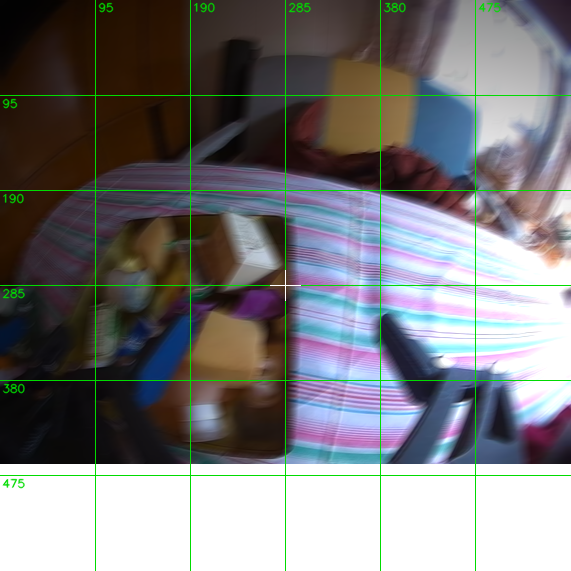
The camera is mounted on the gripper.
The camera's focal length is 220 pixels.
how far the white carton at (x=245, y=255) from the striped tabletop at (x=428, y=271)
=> 288 mm
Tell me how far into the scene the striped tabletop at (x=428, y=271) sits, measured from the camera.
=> 300 mm
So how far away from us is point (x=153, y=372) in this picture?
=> 63 mm
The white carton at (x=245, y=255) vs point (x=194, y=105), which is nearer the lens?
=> the white carton at (x=245, y=255)
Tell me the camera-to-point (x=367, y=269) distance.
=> 304 mm
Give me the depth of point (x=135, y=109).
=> 710 mm
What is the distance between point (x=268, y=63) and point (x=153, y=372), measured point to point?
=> 1124 mm
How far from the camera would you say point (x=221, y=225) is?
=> 264 mm
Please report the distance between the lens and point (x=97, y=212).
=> 402 mm
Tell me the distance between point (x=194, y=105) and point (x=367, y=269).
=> 1444 mm
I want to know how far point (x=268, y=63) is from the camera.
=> 733 mm
